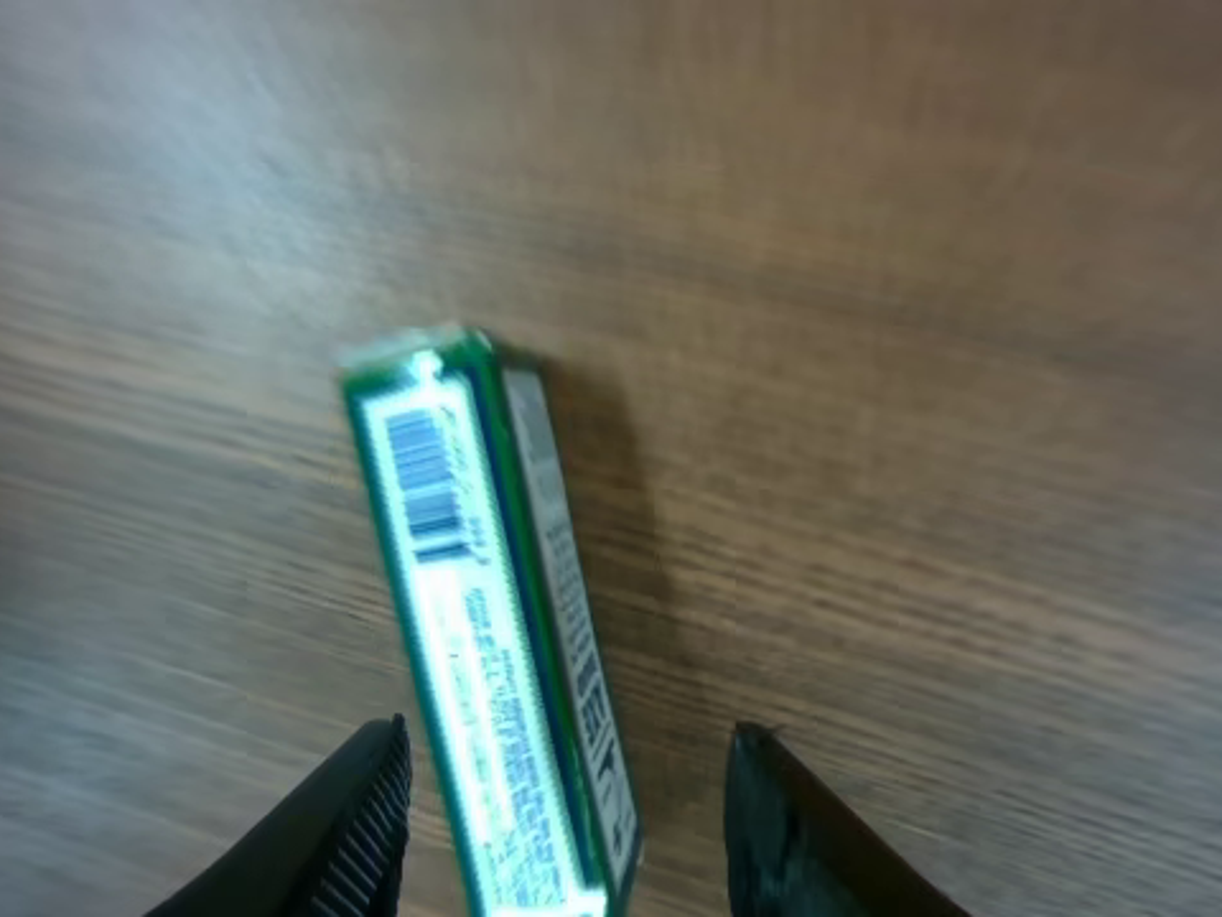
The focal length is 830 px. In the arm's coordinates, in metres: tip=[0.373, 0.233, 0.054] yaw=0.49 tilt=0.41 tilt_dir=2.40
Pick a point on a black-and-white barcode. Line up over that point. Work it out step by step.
Black-and-white barcode: pixel (423, 457)
Where the gripper would land: (603, 650)
Error right in the image ≈ -0.026 m
Error up in the image ≈ 0.033 m
Image right, in the arm's axes = (cos(yaw), sin(yaw)) = (cos(0.49), sin(0.49)) = (0.882, 0.471)
Image up, in the arm's axes = (-sin(yaw), cos(yaw)) = (-0.471, 0.882)
Move = error right * image right + error up * image up = -0.026 * (0.882, 0.471) + 0.033 * (-0.471, 0.882) = (-0.038, 0.017) m
New position = tip + move = (0.373, 0.233) + (-0.038, 0.017) = (0.335, 0.250) m
Length of the move = sqrt((-0.038)^2 + 0.017^2) = 0.042 m
Lined up before the move (within 0.02 m)? 0.042 >= 0.02, so no
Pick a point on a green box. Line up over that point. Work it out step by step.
Green box: pixel (446, 393)
Where the gripper would land: (603, 650)
Error right in the image ≈ -0.022 m
Error up in the image ≈ 0.042 m
Image right, in the arm's axes = (cos(yaw), sin(yaw)) = (cos(0.49), sin(0.49)) = (0.882, 0.471)
Image up, in the arm's axes = (-sin(yaw), cos(yaw)) = (-0.471, 0.882)
Move = error right * image right + error up * image up = -0.022 * (0.882, 0.471) + 0.042 * (-0.471, 0.882) = (-0.039, 0.027) m
New position = tip + move = (0.373, 0.233) + (-0.039, 0.027) = (0.334, 0.260) m
Length of the move = sqrt((-0.039)^2 + 0.027^2) = 0.047 m
Lined up before the move (within 0.02 m)? 0.047 >= 0.02, so no
